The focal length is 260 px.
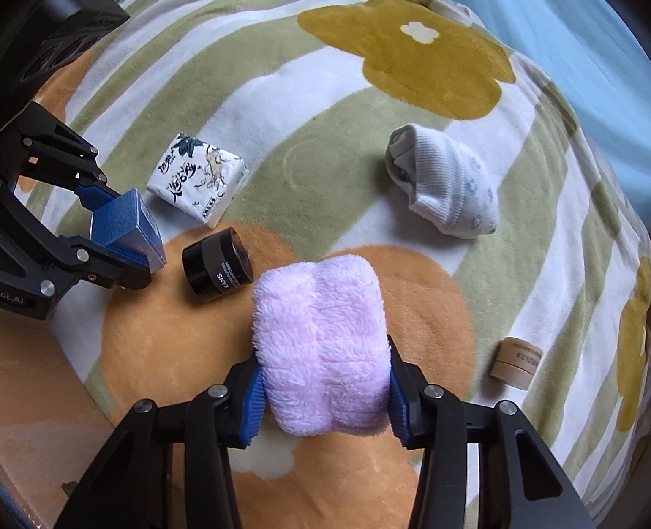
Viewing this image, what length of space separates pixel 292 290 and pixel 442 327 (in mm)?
102

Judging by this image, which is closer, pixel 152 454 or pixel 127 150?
pixel 152 454

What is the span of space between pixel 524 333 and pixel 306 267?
0.563 ft

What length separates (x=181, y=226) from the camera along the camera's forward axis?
0.16 meters

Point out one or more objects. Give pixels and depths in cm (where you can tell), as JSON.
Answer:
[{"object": "fluffy pink rolled cloth", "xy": [319, 347], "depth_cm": 8.8}, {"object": "rolled white sock", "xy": [446, 186]}, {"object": "small tan jar", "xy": [516, 362]}]

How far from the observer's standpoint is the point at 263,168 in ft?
0.54

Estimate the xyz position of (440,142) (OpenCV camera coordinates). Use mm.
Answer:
(69, -75, 134)

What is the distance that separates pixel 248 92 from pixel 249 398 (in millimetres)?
224

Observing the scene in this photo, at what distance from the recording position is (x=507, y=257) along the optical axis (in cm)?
16.3

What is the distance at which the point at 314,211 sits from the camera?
161mm

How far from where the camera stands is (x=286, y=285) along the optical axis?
96 mm

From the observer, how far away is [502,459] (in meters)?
0.04

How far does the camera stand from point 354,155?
0.17 m

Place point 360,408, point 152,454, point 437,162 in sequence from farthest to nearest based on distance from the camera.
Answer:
1. point 437,162
2. point 360,408
3. point 152,454

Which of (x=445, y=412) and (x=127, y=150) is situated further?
(x=127, y=150)

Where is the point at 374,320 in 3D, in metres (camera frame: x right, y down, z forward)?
(0.018, 0.020, 0.090)

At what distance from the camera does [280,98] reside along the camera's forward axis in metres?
0.18

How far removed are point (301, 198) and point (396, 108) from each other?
0.394 feet
